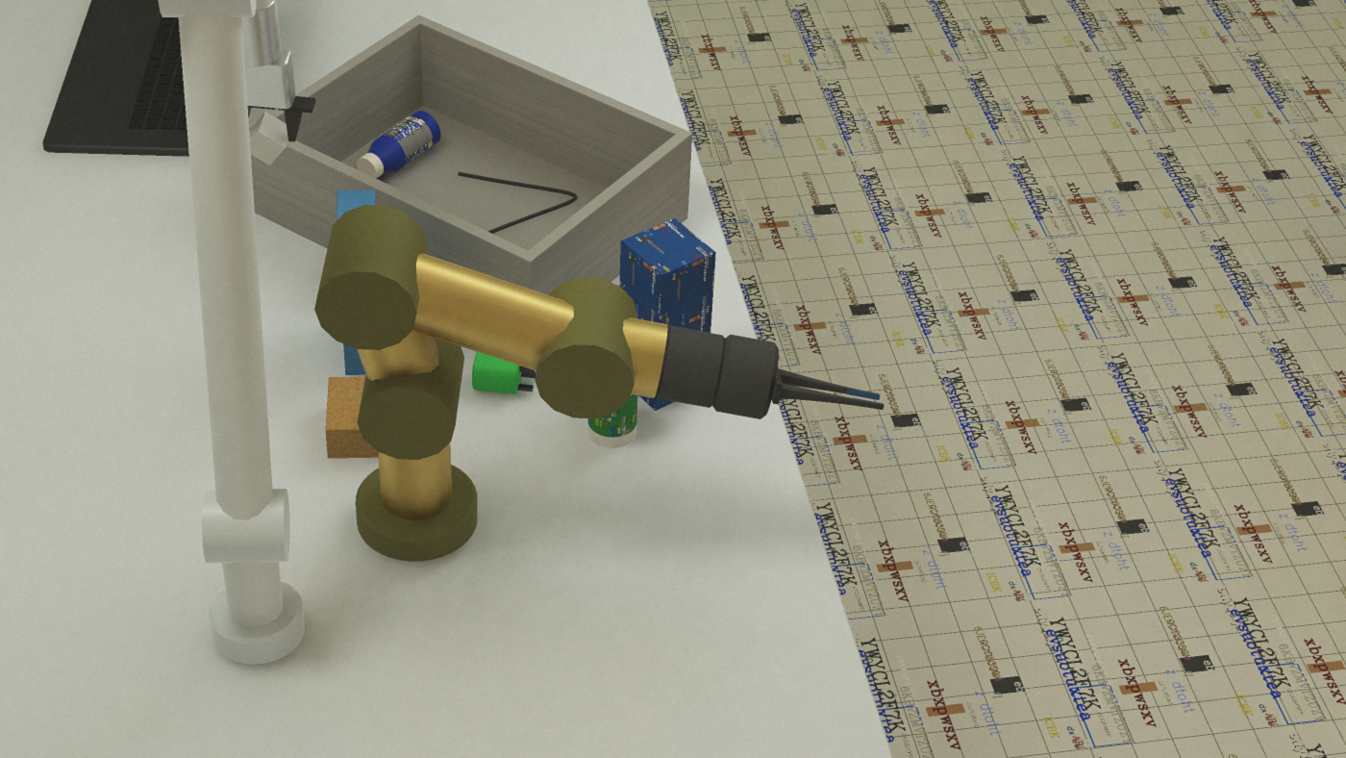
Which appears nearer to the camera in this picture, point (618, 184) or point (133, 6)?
point (618, 184)

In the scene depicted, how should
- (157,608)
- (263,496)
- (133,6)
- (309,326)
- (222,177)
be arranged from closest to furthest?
(222,177) < (263,496) < (157,608) < (309,326) < (133,6)

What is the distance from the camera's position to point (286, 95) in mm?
2300

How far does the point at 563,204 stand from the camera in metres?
2.712

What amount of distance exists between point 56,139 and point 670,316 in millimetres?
850

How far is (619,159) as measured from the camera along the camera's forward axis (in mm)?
2707

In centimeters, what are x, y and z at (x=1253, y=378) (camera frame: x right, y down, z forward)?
(92.4, -0.1, 371.2)

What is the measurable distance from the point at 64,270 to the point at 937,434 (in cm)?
148.1

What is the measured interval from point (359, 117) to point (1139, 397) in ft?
4.820

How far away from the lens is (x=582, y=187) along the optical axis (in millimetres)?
2746

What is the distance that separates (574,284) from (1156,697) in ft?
4.462

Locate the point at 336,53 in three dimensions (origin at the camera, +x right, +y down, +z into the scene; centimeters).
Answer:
(-42.5, -41.1, 294.6)

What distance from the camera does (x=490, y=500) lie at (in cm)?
234.1

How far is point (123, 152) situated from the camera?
2.758 m

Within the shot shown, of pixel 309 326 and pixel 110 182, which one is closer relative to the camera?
pixel 309 326

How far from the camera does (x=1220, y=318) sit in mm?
3824

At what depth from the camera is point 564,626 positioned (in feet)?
7.264

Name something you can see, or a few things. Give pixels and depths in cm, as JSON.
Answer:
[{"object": "block", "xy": [267, 138], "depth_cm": 234.0}]
